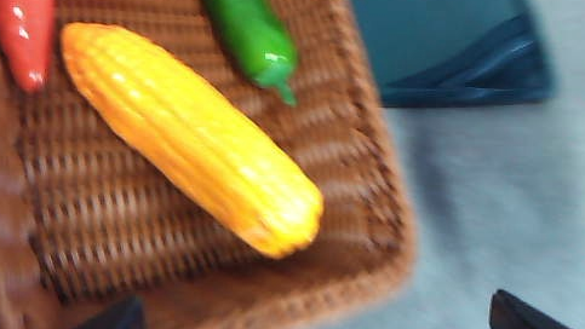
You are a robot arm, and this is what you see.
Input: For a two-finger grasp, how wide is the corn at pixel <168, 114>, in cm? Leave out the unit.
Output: 4.3
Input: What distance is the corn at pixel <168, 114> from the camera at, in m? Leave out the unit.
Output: 0.238
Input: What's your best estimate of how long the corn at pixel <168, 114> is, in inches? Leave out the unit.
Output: 5.6
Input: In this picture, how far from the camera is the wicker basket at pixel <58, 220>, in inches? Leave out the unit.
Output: 9.5
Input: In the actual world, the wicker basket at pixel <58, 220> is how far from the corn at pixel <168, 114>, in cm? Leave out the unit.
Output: 6.7
